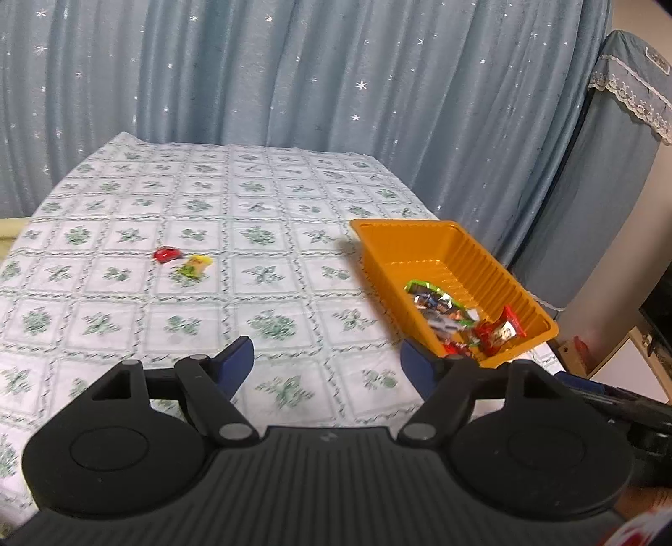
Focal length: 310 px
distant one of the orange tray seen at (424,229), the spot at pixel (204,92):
spot at pixel (204,92)
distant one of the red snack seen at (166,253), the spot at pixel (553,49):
spot at pixel (553,49)
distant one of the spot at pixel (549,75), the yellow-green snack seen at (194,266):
spot at pixel (549,75)
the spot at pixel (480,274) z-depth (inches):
17.6
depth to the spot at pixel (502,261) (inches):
54.1
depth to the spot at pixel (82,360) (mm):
238
